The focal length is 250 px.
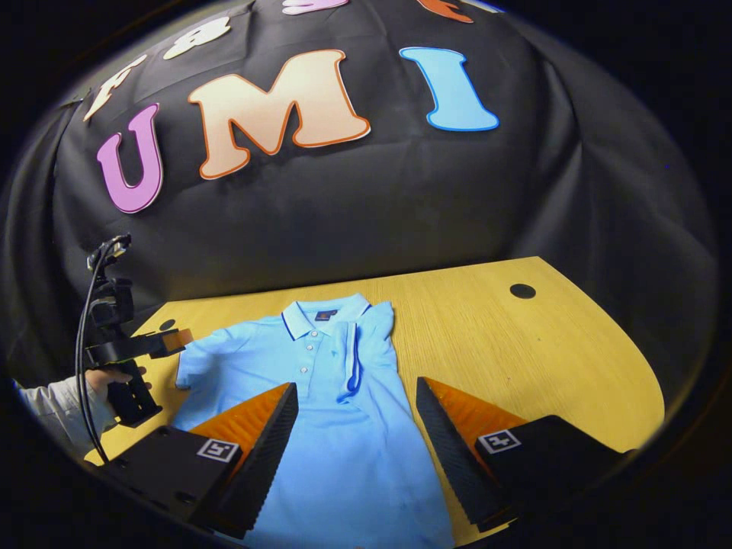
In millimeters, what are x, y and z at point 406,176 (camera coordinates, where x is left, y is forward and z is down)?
(-79, 434, -215)

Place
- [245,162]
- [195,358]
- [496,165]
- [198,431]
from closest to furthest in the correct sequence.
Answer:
[198,431]
[195,358]
[245,162]
[496,165]

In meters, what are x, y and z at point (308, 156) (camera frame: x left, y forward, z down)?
(0.105, 0.398, -0.252)

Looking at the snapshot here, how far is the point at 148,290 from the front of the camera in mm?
483

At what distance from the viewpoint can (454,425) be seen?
0.08m

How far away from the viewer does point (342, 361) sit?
307 millimetres

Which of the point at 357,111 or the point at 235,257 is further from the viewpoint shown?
the point at 235,257

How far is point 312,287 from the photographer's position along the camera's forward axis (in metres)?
0.55

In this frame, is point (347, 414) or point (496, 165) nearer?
point (347, 414)

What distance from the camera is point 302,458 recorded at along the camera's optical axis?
7.31 inches

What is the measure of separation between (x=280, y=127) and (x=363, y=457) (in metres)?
0.58

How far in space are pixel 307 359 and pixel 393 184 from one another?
38.3 cm

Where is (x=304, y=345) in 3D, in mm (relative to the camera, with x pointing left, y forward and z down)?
(96, 361, 126)

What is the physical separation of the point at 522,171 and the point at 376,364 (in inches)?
21.93

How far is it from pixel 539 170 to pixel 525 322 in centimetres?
43.2

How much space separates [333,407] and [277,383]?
0.322 ft

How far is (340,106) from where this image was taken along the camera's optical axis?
0.35 metres

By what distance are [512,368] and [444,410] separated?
233mm

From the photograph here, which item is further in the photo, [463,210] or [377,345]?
[463,210]

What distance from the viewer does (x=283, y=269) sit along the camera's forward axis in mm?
524

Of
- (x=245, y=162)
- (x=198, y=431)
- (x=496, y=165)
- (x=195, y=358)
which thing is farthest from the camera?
(x=496, y=165)

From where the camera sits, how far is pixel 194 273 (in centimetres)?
49.8

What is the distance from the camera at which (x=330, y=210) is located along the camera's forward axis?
46.0cm
